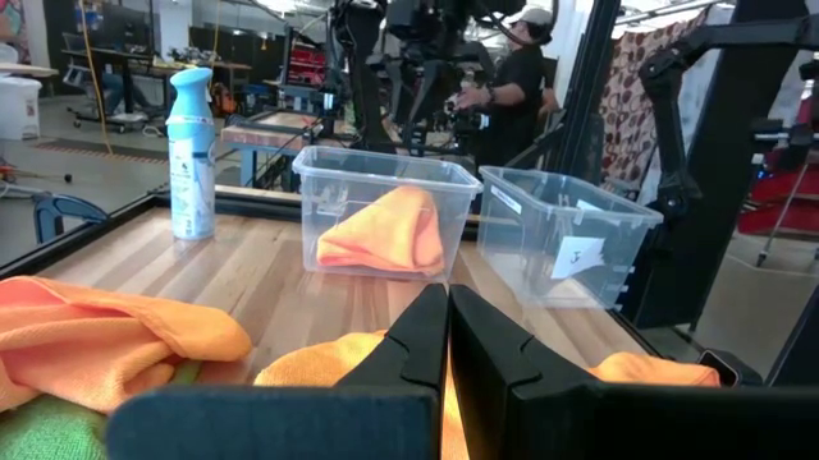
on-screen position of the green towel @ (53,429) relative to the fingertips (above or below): below
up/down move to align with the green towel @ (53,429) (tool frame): down by 14 cm
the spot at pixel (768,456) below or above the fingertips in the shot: below
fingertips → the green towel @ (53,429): 28 cm
